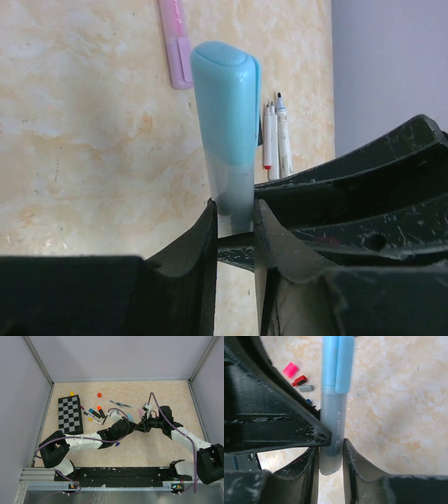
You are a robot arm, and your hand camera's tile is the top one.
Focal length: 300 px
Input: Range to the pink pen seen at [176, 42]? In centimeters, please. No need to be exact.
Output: 28 cm.
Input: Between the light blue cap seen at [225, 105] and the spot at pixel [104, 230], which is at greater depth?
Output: The spot at pixel [104, 230].
